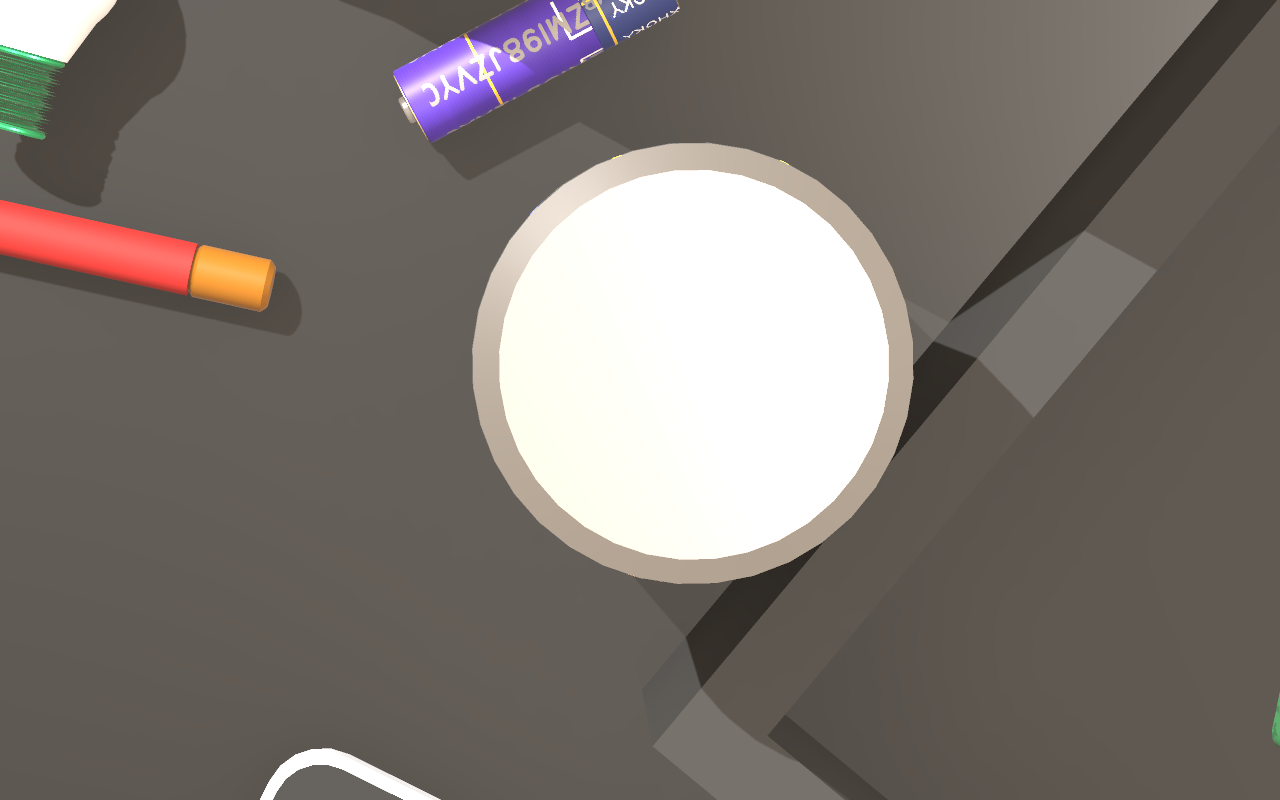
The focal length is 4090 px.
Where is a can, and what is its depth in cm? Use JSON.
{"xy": [692, 363], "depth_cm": 60.7}
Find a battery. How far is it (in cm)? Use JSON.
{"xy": [515, 57], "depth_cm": 71.1}
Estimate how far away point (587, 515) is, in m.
0.61
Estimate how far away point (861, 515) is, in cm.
65.6
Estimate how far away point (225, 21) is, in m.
0.72
